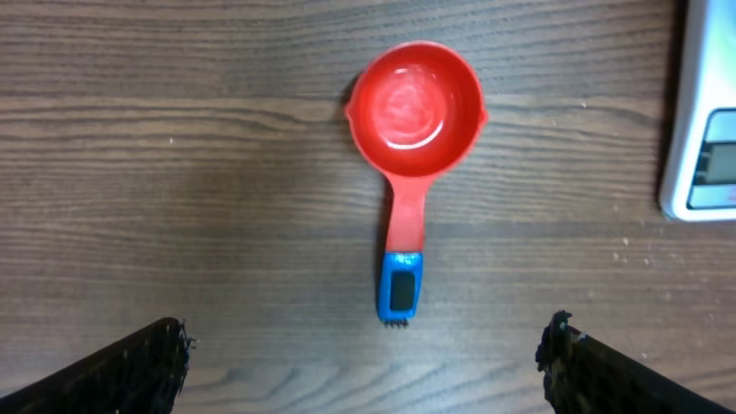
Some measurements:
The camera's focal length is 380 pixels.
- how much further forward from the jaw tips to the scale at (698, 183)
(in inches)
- About 4.7 inches
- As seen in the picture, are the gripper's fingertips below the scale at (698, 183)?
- Yes
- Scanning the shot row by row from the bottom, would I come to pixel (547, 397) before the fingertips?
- Yes
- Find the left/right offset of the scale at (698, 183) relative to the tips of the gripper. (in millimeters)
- 182 millimeters to the right
